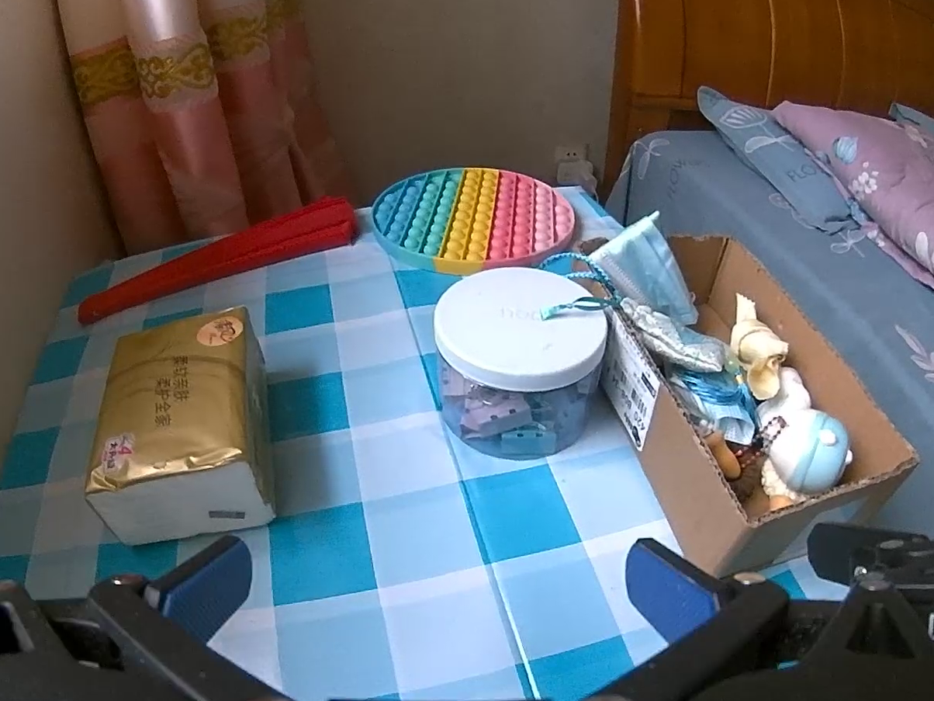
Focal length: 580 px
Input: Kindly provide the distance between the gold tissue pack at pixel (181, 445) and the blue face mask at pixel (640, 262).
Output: 0.299 m
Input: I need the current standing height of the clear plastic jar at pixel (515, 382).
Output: 0.071 m
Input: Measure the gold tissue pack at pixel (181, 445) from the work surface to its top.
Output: 0.063 m
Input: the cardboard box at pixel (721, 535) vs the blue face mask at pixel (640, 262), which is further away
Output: the blue face mask
